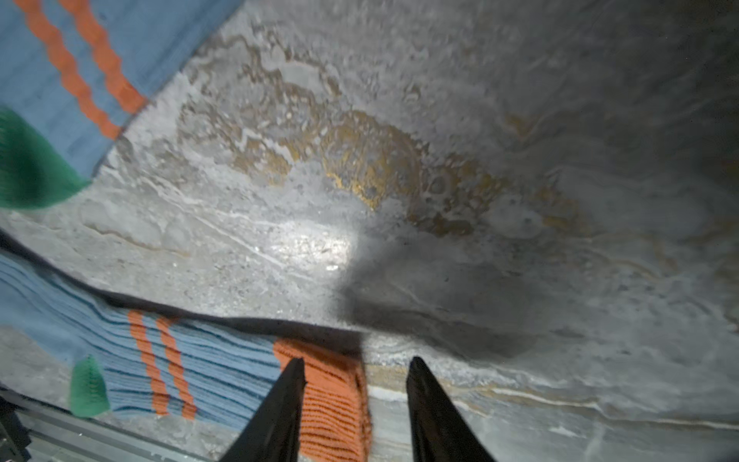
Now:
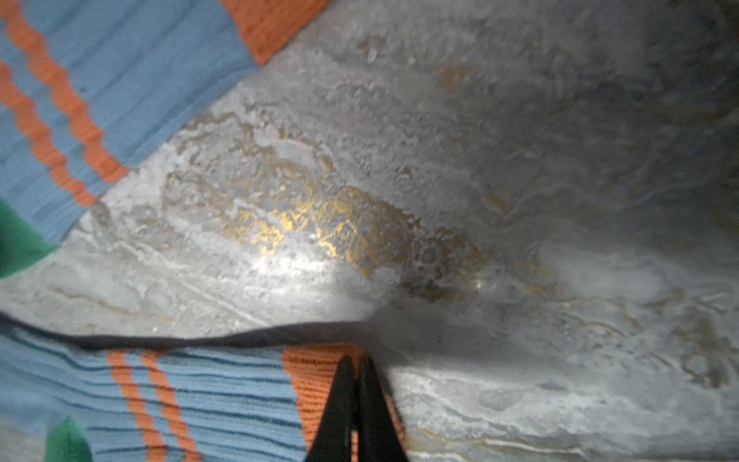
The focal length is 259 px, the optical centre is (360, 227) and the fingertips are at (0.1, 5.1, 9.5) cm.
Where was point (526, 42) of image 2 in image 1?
out of view
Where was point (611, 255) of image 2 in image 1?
[645, 181]
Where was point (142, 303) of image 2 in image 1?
[163, 239]
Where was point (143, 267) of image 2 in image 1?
[163, 203]
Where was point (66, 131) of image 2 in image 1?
[90, 60]
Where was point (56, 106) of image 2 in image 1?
[80, 35]
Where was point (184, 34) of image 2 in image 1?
out of view
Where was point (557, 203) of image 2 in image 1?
[583, 121]
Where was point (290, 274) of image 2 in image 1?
[297, 207]
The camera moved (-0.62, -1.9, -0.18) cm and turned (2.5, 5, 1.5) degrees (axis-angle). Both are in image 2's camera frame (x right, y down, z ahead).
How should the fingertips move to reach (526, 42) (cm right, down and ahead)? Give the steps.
Match in image 1: out of view, so can't triangulate
Depth by eye ~ 7.1 cm
Right of the camera ~ 4.6 cm
Down from the camera ~ -4.7 cm
From the fingertips = (right, down, depth) - fingertips = (4.6, -4.7, 7.1) - (0.1, 5.1, 9.5) = (4.5, -9.8, -2.4) cm
Between the fingers? no
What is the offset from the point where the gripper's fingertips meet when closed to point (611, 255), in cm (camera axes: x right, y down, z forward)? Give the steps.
Match in image 1: (645, 181)
Lens distortion: small
Without the rotation = (645, 181) rotated by (-2.5, -5, -1.5) degrees = (597, 189)
Parallax in y = 189 - 255 = -66 px
Pixels from centre = 189 - 227 = -38 px
Depth = (focal length * move down - pixels from centre * move ahead) / parallax = (259 * (-1.9) - (-38) * (-0.18)) / (-66) = (-492.1 - 6.84) / (-66) = -498.94 / (-66) = 7.6 cm
Right of the camera = (x - centre x) * depth / focal length = (611 - 360) * 7.6 / 259 = 7.4 cm
Down from the camera = (y - centre y) * depth / focal length = (255 - 227) * 7.6 / 259 = 0.8 cm
From the fingertips = (right, down, depth) - fingertips = (7.4, 0.8, 7.6) - (0.1, 5.1, 9.5) = (7.3, -4.3, -1.9) cm
Between the fingers? no
